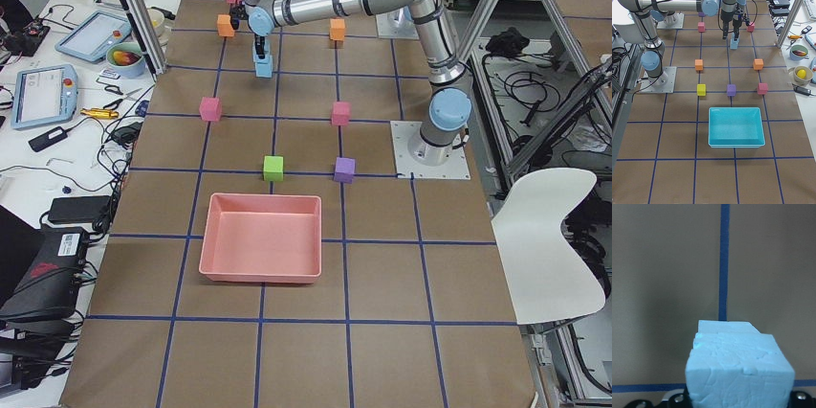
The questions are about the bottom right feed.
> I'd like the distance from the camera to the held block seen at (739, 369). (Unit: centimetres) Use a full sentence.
From the viewpoint of this photo, the held block seen at (739, 369) is 11.2 centimeters away.
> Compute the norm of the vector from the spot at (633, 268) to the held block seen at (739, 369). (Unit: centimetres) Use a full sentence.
The estimated distance from the held block seen at (739, 369) to the spot at (633, 268) is 17.2 centimeters.
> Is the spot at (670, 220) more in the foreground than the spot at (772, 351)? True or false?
False
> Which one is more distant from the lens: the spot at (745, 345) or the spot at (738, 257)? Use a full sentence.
Seen from the camera, of the spot at (745, 345) and the spot at (738, 257) the further one is the spot at (738, 257).
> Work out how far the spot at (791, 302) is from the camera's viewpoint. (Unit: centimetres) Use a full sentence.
The spot at (791, 302) sits 23.6 centimeters from the camera.
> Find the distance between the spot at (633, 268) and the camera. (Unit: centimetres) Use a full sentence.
The z-distance from the camera to the spot at (633, 268) is 22.3 centimeters.
